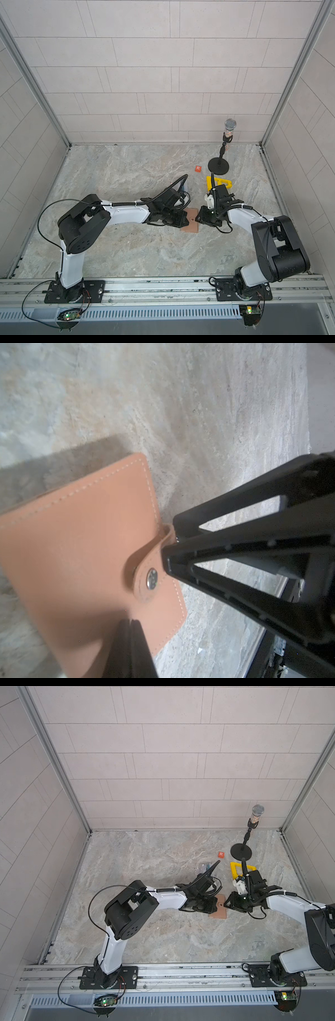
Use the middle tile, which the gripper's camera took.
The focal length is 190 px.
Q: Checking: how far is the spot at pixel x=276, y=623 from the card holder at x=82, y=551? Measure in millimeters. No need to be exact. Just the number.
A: 89
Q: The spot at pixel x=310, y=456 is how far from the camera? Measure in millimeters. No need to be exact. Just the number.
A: 114
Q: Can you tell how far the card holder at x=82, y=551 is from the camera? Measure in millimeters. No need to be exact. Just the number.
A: 78
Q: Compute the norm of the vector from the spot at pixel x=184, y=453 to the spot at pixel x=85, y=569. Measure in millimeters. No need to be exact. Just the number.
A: 98
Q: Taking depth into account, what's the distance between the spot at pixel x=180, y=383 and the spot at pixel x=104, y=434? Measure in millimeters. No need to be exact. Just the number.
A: 72
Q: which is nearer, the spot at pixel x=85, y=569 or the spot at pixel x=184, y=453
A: spot at pixel x=85, y=569
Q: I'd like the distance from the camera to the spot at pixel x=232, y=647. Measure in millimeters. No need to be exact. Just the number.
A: 215
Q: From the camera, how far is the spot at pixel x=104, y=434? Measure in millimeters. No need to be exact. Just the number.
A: 89
